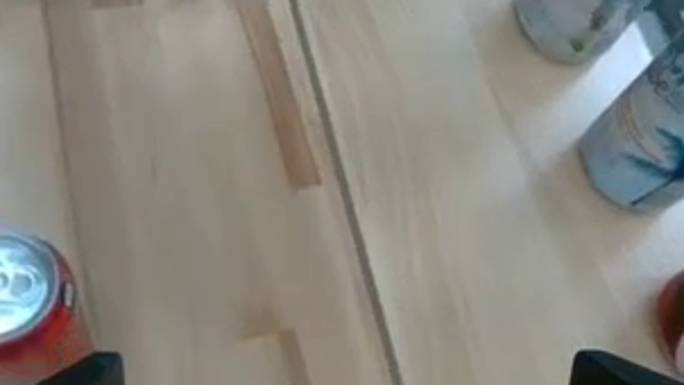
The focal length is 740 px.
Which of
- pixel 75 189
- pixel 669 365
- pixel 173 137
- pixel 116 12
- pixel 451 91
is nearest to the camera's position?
pixel 669 365

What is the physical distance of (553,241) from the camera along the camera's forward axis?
0.355 metres

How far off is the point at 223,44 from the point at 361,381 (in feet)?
0.869

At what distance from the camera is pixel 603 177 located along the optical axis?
1.195 ft

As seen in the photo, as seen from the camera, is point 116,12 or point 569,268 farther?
point 116,12

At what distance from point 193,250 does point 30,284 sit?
0.163m

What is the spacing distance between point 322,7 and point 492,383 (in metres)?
0.208

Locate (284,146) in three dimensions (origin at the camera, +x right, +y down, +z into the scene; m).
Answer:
(-0.041, -0.032, 0.519)

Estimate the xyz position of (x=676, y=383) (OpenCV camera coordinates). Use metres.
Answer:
(0.042, 0.024, 0.094)

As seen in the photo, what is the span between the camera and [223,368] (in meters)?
0.434

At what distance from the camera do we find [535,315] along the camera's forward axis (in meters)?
0.333

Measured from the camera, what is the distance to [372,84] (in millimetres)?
376

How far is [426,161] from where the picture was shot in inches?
14.20

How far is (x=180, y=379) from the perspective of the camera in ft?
1.392

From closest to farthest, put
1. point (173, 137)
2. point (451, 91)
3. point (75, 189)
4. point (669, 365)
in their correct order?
point (669, 365) → point (451, 91) → point (75, 189) → point (173, 137)

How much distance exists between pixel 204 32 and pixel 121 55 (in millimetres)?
64

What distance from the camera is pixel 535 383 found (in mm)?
316

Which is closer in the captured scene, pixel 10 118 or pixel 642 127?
pixel 642 127

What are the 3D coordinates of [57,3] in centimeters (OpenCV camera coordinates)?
(-20.5, -13.6, 53.1)

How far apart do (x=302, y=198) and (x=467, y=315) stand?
0.202m

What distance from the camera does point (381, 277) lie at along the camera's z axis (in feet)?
1.068

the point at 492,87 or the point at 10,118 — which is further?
the point at 10,118

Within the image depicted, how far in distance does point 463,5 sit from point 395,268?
165 millimetres
